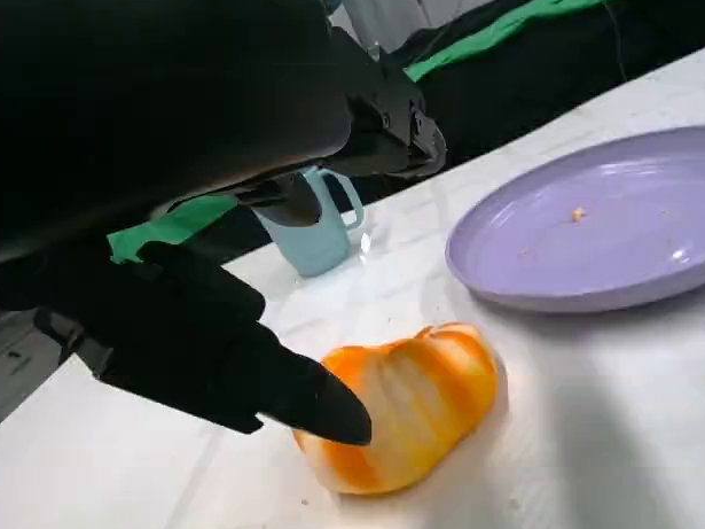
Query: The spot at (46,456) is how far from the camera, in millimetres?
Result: 411 mm
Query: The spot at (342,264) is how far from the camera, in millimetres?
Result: 470 mm
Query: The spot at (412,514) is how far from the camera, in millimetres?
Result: 185 mm
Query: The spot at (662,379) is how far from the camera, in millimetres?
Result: 184 mm
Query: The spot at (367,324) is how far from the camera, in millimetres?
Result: 339 mm
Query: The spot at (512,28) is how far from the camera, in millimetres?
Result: 763 mm
